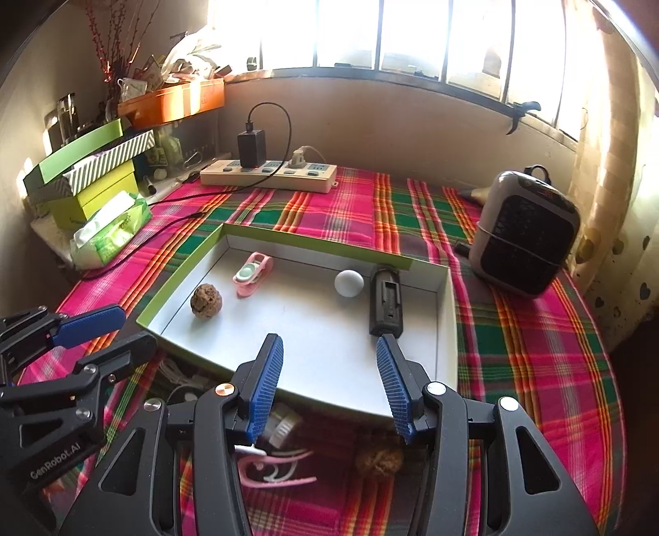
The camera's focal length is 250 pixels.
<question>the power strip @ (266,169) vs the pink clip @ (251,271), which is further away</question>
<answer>power strip</answer>
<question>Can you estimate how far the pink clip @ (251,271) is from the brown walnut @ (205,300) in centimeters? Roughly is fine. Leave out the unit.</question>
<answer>5</answer>
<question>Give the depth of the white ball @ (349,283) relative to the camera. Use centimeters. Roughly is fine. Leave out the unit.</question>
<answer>22</answer>
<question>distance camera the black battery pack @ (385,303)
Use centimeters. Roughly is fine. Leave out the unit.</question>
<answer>20</answer>
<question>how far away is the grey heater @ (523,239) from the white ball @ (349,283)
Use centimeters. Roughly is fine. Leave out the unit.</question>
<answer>19</answer>
